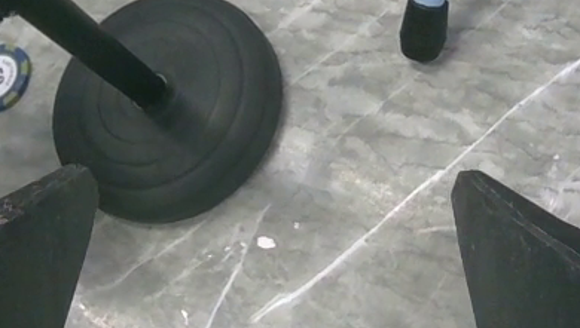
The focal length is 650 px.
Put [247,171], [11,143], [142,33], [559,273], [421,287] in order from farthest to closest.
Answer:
[11,143]
[142,33]
[247,171]
[421,287]
[559,273]

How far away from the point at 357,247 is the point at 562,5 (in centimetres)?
13.6

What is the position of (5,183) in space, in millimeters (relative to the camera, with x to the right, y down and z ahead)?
(-145, 9, 331)

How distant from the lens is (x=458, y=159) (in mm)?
266

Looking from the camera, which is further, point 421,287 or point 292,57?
point 292,57

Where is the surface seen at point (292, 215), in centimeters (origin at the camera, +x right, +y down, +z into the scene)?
(0.1, 2.2, 28.1)

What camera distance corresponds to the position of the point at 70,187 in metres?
0.138

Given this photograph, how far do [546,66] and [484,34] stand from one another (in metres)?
0.030

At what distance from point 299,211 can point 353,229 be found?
0.025m

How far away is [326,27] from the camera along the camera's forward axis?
0.989 ft

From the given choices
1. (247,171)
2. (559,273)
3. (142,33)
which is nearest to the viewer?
(559,273)

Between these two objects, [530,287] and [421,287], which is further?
[421,287]

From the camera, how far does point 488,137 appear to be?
0.265 metres

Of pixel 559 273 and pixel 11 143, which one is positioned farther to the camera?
pixel 11 143

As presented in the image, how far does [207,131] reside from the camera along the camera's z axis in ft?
0.938

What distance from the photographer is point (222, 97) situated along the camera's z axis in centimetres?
28.8

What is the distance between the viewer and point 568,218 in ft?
0.812

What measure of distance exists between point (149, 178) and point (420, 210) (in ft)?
0.390

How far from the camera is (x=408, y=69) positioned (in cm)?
28.3

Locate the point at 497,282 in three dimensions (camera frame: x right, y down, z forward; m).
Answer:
(0.038, 0.021, 0.120)

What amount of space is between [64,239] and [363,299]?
15.3 cm

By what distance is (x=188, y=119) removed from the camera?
0.289 m

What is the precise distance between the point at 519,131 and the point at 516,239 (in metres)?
0.165
